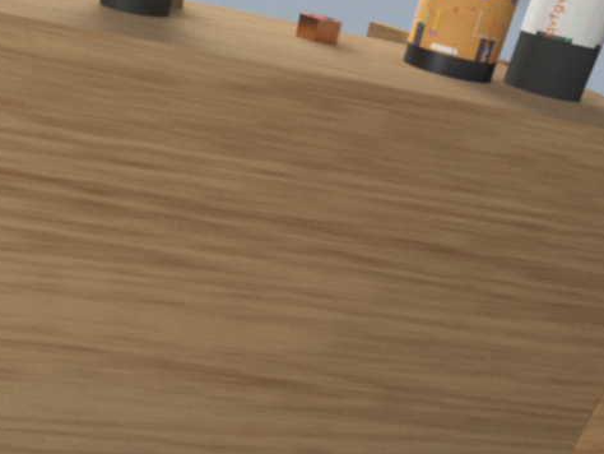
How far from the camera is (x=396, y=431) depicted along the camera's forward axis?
490mm

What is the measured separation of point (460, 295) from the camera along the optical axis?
44.1cm

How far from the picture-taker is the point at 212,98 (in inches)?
14.17

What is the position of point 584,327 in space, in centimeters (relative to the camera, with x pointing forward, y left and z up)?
(46.8, -21.0, -7.5)

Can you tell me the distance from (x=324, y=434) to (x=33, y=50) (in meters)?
0.335

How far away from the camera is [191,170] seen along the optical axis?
376 mm

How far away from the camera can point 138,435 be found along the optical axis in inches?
18.03

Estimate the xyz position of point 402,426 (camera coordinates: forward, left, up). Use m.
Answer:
(0.488, -0.079, -0.157)

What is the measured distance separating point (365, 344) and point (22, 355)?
9.34 inches

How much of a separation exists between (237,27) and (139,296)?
20.9 centimetres

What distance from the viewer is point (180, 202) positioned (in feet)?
1.260

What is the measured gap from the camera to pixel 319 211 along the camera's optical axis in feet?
1.309

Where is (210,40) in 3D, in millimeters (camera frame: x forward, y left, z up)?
(387, 56, 114)

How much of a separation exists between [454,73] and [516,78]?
2.37 inches

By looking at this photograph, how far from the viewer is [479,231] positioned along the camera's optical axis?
16.57 inches

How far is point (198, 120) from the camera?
0.364 m
